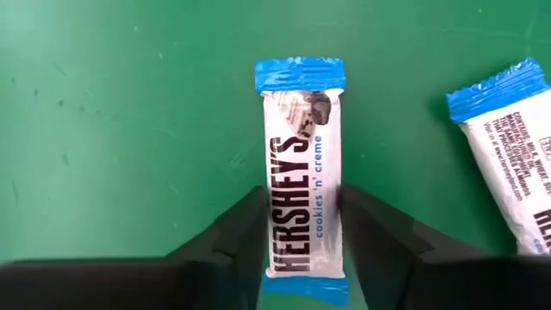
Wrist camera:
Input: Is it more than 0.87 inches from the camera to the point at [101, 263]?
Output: yes
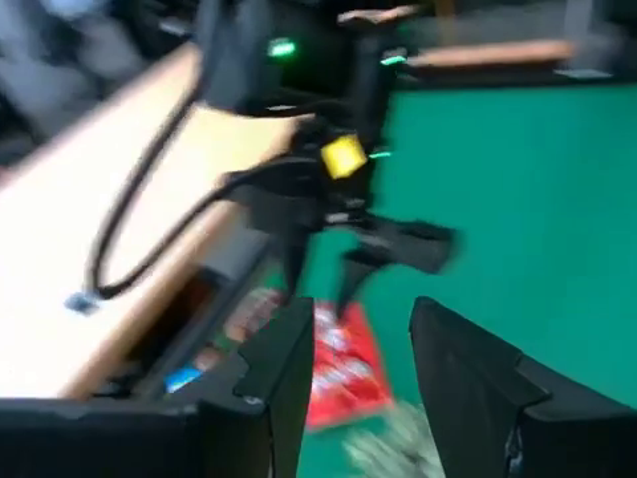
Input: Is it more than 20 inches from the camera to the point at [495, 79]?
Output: yes
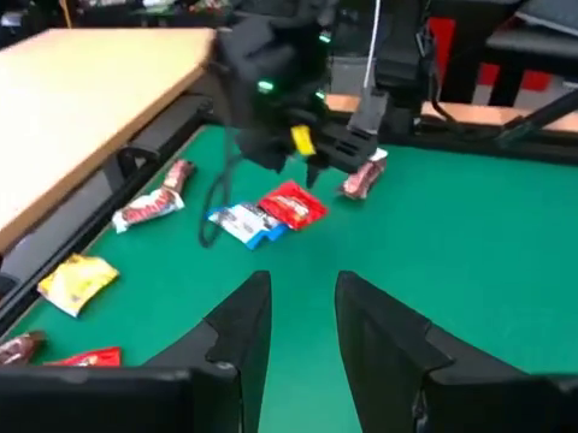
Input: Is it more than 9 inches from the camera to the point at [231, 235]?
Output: yes
